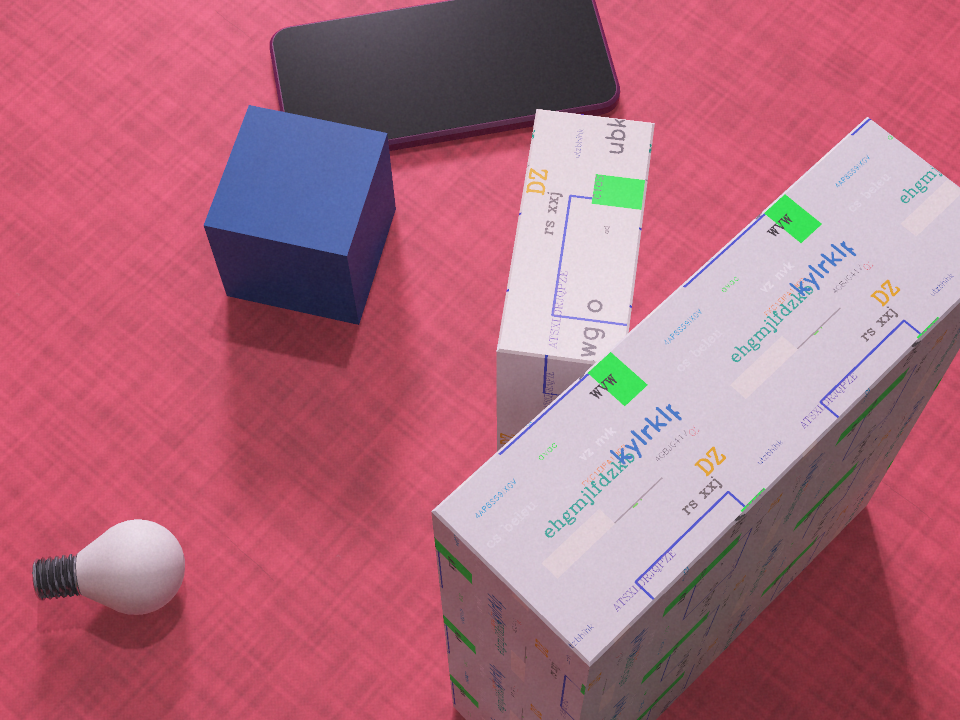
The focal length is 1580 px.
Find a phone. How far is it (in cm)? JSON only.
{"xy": [447, 68], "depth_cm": 72.8}
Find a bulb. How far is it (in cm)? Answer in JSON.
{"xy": [117, 569], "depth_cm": 59.6}
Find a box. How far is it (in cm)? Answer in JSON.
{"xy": [570, 258], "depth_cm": 49.4}
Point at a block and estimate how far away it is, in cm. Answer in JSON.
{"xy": [302, 214], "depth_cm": 63.4}
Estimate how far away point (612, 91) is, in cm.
72.1
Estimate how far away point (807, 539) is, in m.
0.564
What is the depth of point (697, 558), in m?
0.407
